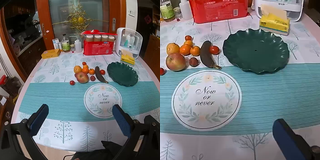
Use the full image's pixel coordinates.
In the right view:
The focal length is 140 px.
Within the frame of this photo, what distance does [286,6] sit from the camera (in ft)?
1.919

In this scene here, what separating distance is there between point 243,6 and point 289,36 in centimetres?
27.4

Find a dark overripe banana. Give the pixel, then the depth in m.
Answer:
[207,57], 0.454 m

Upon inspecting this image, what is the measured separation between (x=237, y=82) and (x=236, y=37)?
0.212 m

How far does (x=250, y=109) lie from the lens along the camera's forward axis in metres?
0.364

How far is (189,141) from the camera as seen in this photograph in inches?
11.80

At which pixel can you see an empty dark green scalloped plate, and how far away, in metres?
(256, 50), 0.503 metres

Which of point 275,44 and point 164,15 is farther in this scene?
point 164,15

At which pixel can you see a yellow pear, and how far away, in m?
(173, 48), 0.462 m

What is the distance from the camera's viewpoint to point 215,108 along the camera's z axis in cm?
36.1

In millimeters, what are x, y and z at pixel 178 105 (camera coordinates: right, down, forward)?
(-173, 74, 363)

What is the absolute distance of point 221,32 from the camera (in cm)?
59.4

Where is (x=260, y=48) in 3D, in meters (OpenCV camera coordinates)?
(0.077, -0.118, 0.512)

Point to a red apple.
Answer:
(175,61)

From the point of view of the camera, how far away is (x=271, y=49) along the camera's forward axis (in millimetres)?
510

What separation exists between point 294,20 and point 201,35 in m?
0.497

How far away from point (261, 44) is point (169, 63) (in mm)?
346

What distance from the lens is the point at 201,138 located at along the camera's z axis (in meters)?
0.309

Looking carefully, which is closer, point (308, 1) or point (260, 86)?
point (260, 86)

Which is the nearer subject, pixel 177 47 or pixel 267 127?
pixel 267 127

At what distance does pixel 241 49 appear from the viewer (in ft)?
1.666
